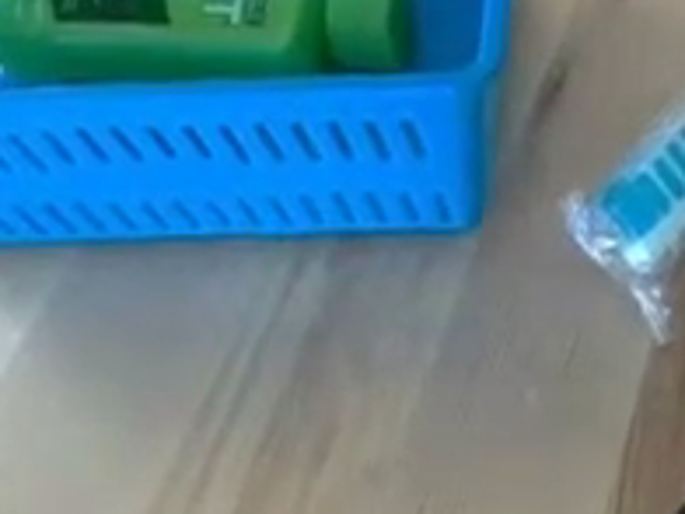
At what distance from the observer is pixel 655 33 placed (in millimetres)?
284

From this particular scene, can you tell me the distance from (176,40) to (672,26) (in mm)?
120

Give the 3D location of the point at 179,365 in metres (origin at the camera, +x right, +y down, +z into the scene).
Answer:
(-0.033, 0.024, 0.260)

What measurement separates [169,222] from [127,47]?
0.048 meters

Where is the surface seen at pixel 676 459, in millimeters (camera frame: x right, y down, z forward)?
(64, 39, 212)

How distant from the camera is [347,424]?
23.9 cm

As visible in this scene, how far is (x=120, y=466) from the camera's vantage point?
0.249 metres

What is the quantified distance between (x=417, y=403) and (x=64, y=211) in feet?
0.296

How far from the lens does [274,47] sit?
0.918ft

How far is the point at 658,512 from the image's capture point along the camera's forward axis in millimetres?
206

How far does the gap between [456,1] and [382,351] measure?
0.337ft

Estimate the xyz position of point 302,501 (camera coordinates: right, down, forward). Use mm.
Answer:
(-7, 48, 231)

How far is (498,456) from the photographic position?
0.224 m

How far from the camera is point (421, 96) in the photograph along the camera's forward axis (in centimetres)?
21.5

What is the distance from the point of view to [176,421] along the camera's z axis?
9.90 inches

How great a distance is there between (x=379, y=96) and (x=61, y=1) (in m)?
0.115

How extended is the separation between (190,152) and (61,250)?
6.2 cm

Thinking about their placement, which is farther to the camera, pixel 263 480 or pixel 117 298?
pixel 117 298

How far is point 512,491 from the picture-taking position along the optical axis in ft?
0.716
